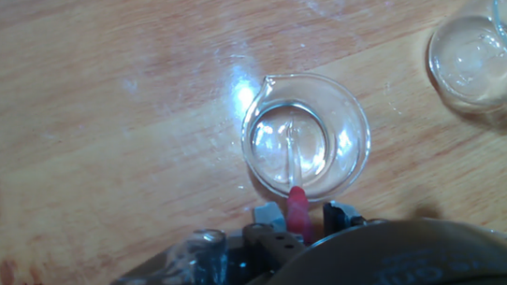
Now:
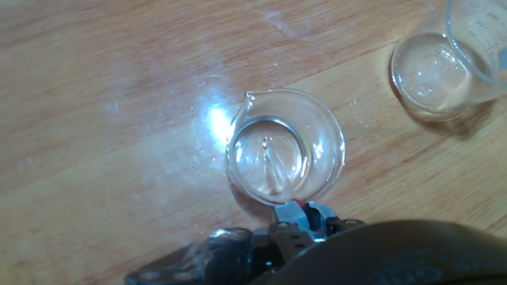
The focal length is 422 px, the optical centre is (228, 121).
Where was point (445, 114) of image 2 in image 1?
[485, 106]
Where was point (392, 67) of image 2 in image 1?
[430, 52]
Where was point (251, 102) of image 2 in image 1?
[270, 87]
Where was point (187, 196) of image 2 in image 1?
[204, 179]
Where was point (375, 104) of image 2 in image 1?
[409, 91]
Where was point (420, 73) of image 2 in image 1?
[460, 59]
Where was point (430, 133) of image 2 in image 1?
[467, 125]
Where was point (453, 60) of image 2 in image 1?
[498, 46]
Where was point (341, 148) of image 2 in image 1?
[366, 138]
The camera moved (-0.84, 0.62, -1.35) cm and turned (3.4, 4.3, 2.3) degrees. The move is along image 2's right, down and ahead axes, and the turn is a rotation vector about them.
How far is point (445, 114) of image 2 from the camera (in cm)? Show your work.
Same point in image 1: (485, 106)
Lens distortion: small
Without the rotation = (485, 106) rotated by (-3.4, -4.3, -2.3) degrees = (443, 122)
Shift in y = 122 - 114 = 8 px, too small to triangulate
Estimated depth ≈ 34.5 cm
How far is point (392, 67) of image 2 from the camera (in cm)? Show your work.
Same point in image 1: (430, 52)
Lens distortion: small
Without the rotation = (430, 52) rotated by (-3.4, -4.3, -2.3) degrees = (389, 72)
Shift in y = 72 - 67 = 5 px, too small to triangulate
Estimated depth ≈ 35.0 cm
